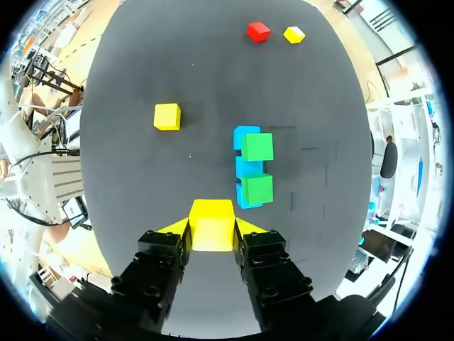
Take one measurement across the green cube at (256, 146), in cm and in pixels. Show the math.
Real size ~ 2.8 cm
Edge pixels: (256, 134), (257, 160)
Apparent size = sqrt((257 - 256)**2 + (160 - 134)**2) = 26 px
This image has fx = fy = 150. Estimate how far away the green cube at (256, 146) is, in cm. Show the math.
Distance from the camera = focal length * real size / apparent size = 150 * 2.8 / 26 = 16.2 cm
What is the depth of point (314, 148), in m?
0.221
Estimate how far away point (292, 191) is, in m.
0.223
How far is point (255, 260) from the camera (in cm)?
6.0
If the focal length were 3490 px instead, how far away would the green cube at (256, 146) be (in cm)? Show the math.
Distance from the camera = focal length * real size / apparent size = 3490 * 2.8 / 26 = 375.8 cm
